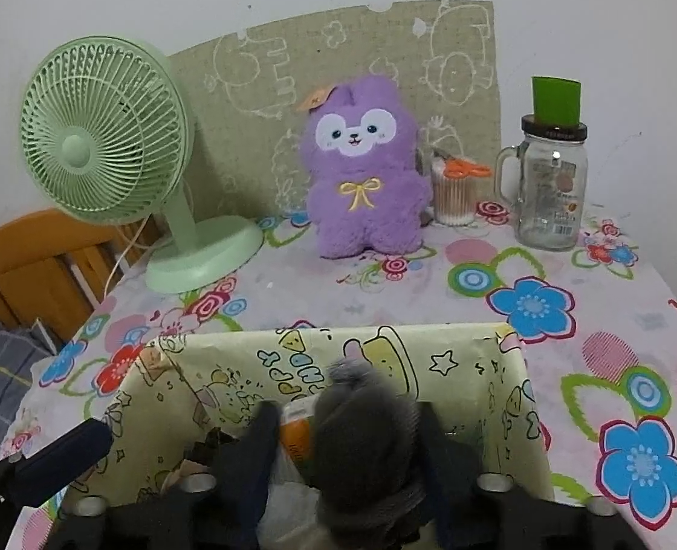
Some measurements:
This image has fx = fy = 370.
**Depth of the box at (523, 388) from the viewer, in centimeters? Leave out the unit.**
12.8

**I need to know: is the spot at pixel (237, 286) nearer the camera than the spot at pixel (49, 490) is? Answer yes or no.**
No.

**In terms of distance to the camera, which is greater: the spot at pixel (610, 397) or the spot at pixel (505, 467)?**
spot at pixel (610, 397)

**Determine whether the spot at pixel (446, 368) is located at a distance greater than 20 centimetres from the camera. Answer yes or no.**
No.

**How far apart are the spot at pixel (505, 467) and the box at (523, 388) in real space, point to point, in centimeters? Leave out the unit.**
3.4

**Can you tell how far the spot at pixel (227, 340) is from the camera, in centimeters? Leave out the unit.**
18.5

